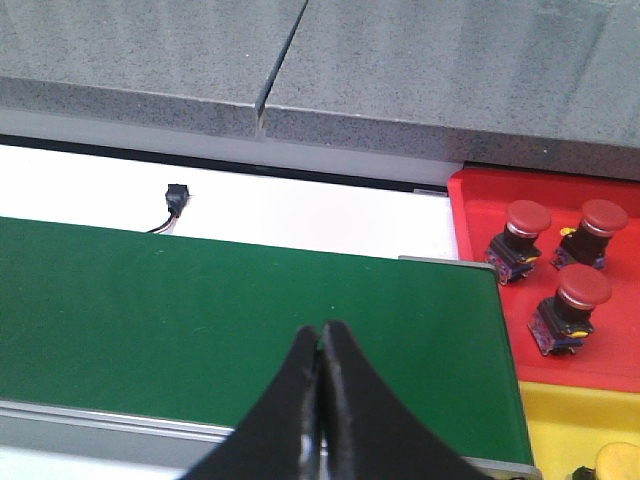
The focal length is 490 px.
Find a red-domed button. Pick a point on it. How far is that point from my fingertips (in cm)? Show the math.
Where the fingertips would meet: at (329, 363), depth ≈ 11.7 cm
Red-domed button: at (527, 215), depth ≈ 42.3 cm
Ahead = object depth - fingertip depth = 42.3 - 11.7 = 30.6 cm
Right of the fingertips ≈ 17.7 cm
Down from the fingertips ≈ -4.3 cm
Straight-line distance = sqrt(ahead^2 + right^2 + down^2) = sqrt(30.6^2 + 17.7^2 + (-4.3)^2) = 35.6 cm
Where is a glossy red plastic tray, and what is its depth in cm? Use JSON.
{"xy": [607, 362], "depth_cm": 40.8}
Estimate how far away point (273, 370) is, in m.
0.316
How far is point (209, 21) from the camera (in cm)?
63.9
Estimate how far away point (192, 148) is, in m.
0.566
